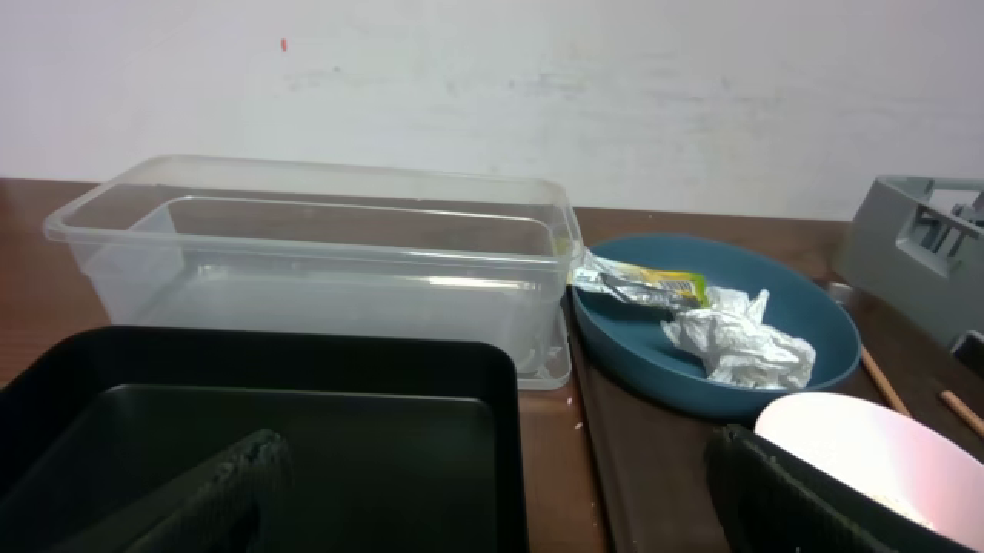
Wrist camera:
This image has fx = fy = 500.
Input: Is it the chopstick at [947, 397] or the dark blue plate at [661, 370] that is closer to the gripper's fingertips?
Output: the dark blue plate
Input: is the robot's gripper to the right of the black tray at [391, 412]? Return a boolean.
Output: true
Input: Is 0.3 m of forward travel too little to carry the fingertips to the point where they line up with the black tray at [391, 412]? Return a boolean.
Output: false
